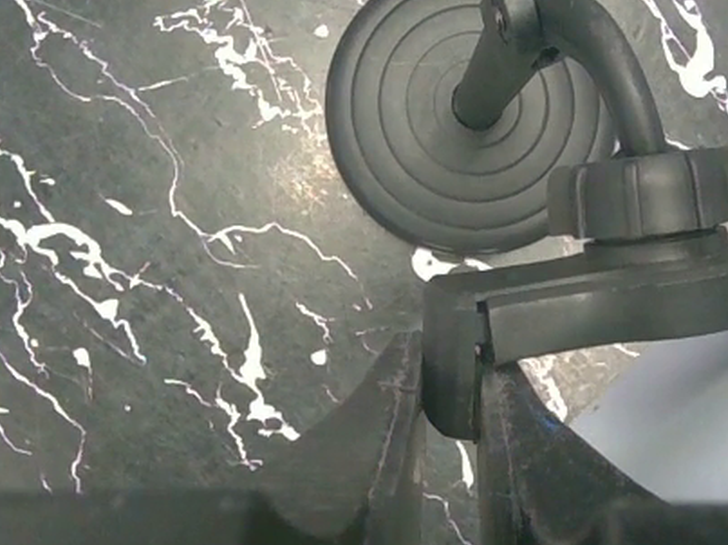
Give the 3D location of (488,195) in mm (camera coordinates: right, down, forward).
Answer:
(48, -29, 296)

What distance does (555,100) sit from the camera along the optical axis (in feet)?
0.958

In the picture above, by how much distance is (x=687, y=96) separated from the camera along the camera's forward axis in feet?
0.985

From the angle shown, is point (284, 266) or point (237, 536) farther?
point (284, 266)

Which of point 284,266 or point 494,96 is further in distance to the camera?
point 284,266

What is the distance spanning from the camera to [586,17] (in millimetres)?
148

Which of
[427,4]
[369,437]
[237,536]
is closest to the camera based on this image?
[237,536]

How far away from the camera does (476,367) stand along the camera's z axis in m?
0.121

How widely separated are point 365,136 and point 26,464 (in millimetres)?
183

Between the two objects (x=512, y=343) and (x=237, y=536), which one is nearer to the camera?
(x=237, y=536)

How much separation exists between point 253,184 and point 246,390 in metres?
0.080

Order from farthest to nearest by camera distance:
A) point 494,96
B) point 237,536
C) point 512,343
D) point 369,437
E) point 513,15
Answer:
point 494,96, point 513,15, point 512,343, point 369,437, point 237,536

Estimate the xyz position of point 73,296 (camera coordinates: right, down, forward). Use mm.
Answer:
(-110, 9, 315)

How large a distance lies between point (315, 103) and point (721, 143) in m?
0.163

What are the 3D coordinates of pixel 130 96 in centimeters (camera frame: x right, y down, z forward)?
(-8.7, -6.7, 30.9)

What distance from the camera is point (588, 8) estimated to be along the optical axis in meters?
0.149

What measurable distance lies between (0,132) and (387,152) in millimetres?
146

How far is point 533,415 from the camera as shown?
0.100m

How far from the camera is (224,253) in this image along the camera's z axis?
31.2 centimetres

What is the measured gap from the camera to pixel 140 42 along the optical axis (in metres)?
0.308

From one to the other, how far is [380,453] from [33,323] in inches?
10.27

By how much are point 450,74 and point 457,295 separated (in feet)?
0.633

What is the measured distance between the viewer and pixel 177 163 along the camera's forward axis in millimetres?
310
